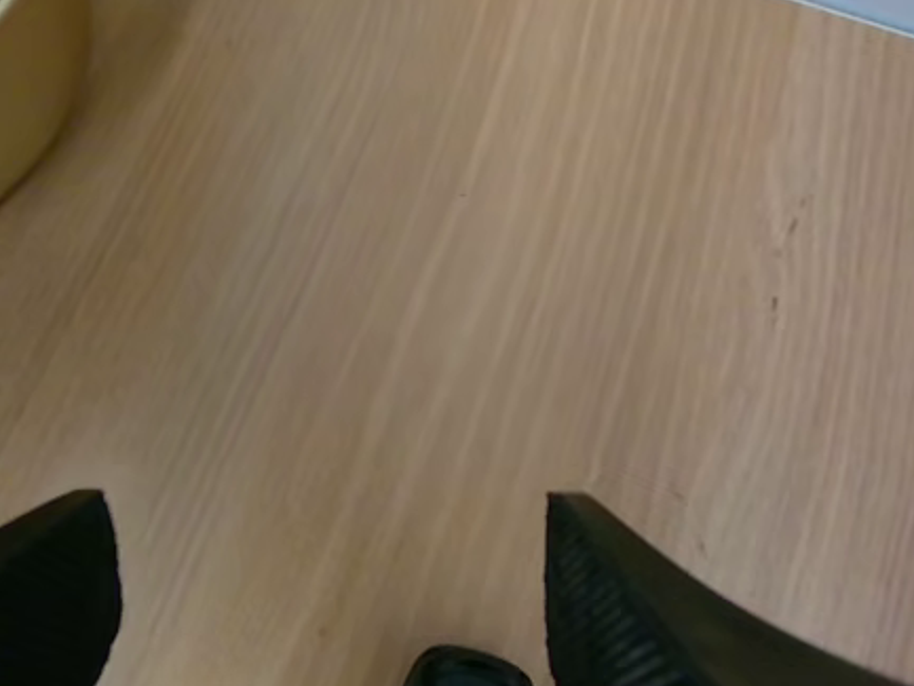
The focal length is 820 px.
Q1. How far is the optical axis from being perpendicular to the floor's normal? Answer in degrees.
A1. 74°

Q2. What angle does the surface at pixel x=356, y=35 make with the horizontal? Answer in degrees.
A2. 0°

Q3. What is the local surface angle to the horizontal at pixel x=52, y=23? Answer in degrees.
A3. 77°

